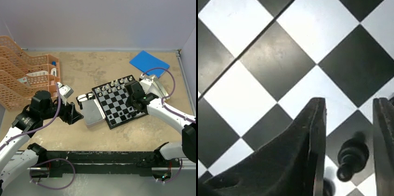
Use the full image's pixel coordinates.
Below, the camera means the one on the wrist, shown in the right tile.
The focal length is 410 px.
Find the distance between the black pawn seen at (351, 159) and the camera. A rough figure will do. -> Looks like 21 centimeters.
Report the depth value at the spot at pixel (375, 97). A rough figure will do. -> It's 21 centimeters away.
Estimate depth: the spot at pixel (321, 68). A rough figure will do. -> Maybe 21 centimeters.
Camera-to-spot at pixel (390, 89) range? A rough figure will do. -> It's 20 centimeters away.
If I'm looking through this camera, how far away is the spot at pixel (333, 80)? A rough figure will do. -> Estimated at 21 centimeters.
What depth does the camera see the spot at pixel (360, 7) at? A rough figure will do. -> The camera is 20 centimeters from the spot at pixel (360, 7).
